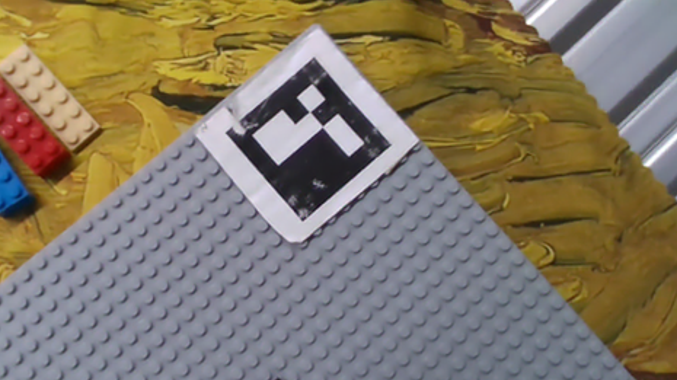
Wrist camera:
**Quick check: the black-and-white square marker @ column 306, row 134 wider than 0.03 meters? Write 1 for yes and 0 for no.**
1

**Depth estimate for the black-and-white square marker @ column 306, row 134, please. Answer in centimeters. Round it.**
28 centimeters

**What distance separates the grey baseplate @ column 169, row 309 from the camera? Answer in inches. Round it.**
11 inches

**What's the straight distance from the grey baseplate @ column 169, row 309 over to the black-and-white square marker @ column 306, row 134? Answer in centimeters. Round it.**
9 centimeters

